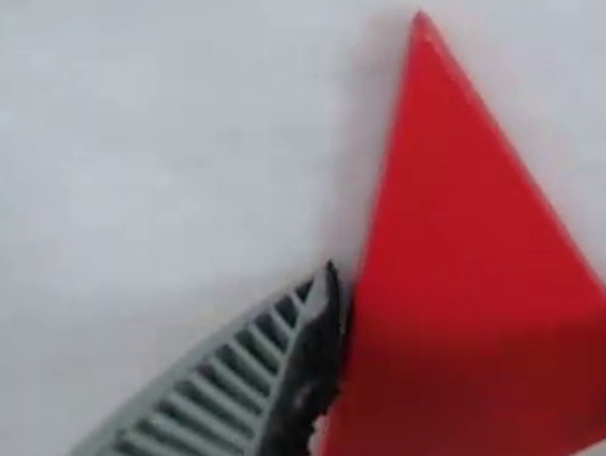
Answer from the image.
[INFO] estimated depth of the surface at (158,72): 11.1 centimetres
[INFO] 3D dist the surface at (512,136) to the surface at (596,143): 1.2 centimetres
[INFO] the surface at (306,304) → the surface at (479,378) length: 2.9 centimetres
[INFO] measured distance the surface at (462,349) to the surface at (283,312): 2.7 centimetres
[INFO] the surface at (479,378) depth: 12.0 centimetres
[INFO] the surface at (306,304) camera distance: 11.4 centimetres
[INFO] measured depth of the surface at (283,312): 11.6 centimetres
